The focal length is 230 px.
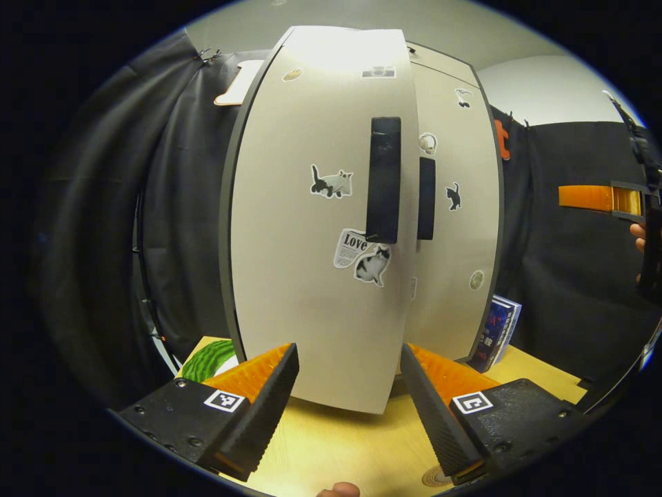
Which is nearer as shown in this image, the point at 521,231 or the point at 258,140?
the point at 258,140

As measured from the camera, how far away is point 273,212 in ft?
0.796

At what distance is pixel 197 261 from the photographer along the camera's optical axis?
59.7 centimetres

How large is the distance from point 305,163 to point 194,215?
0.519m

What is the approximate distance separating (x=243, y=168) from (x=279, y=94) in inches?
5.16

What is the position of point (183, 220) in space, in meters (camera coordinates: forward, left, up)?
(0.561, 0.452, 0.097)

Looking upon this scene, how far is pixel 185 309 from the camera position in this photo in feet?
1.973

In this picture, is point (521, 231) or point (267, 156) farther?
point (521, 231)

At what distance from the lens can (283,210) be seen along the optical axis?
0.238 m

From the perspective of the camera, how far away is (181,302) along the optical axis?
1.934 feet

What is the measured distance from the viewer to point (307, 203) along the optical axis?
0.228 m

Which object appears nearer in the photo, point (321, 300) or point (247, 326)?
point (321, 300)

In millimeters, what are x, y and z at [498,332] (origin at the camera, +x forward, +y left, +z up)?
(362, -376, -219)

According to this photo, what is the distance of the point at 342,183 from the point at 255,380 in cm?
20.0

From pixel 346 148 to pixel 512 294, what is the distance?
0.919 m

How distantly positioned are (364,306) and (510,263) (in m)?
0.798

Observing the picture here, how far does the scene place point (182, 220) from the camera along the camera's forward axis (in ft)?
1.835

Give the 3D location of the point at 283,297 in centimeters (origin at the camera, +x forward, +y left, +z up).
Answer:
(25.1, 5.7, -6.6)

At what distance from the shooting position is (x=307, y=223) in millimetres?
230

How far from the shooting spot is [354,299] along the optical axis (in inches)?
8.65

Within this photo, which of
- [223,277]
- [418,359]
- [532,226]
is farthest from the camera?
[532,226]

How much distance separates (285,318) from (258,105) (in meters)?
0.329

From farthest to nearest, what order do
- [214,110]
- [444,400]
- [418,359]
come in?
1. [214,110]
2. [418,359]
3. [444,400]
